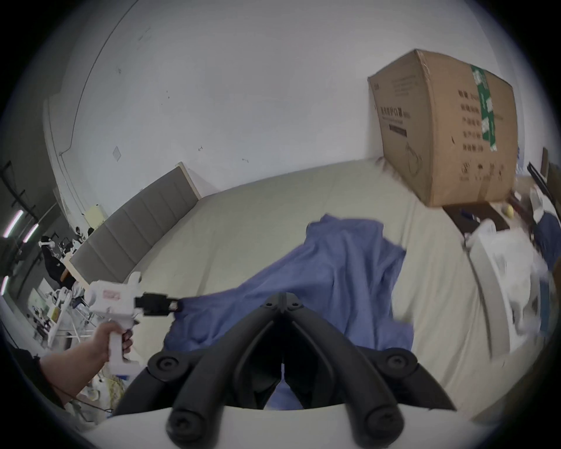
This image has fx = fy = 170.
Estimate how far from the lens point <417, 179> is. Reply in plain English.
The camera is separated from point <417, 179> by 46.9cm.
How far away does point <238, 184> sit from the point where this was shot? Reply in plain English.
Point <238, 184> sits 128.5cm from the camera.
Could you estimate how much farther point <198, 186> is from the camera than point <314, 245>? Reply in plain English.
Subtracting the depth of point <314, 245> from that of point <198, 186> gives 92.6cm.
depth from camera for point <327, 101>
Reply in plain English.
Point <327, 101> is at a depth of 77.2cm.
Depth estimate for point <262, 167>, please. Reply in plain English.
From the lens, point <262, 167> is about 114.0cm away.
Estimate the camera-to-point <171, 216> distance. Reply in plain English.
Relative to the camera, point <171, 216> sits at a depth of 111.2cm.
